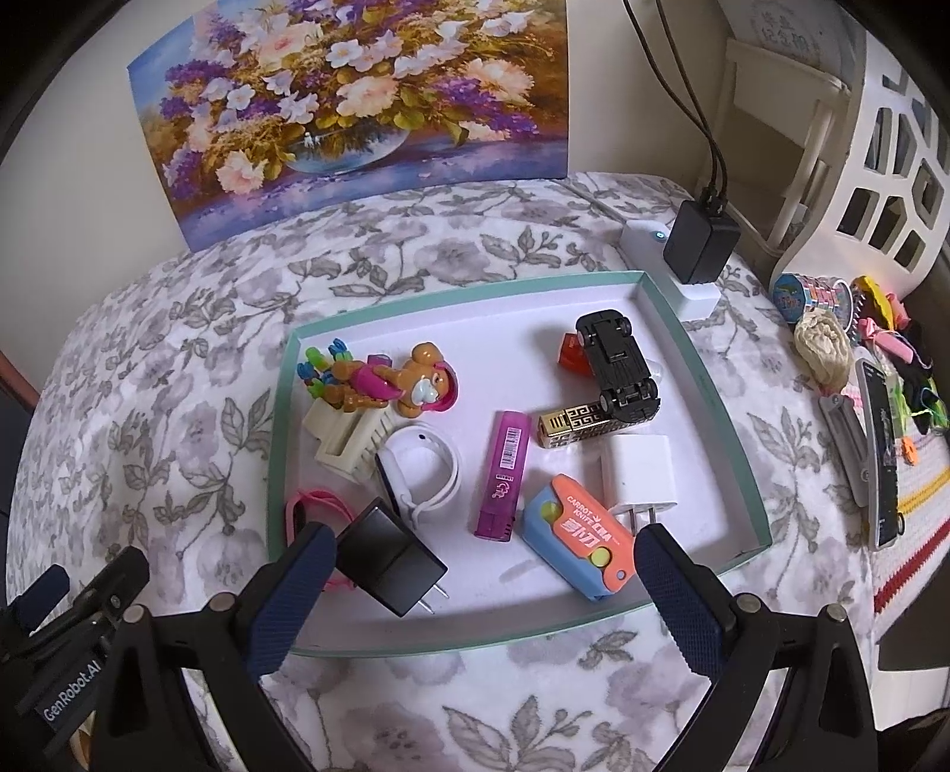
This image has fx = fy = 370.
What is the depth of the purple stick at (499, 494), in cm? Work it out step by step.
Actual size: about 8.0 cm
Edges: (491, 540), (516, 411)
Apparent size = sqrt((516 - 491)^2 + (540 - 411)^2) = 131 px
Distance from the camera = focal length * actual size / apparent size = 370 * 8.0 / 131 = 22.6 cm
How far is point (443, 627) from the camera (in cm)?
17.9
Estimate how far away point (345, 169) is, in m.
0.367
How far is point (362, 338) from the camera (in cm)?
27.6
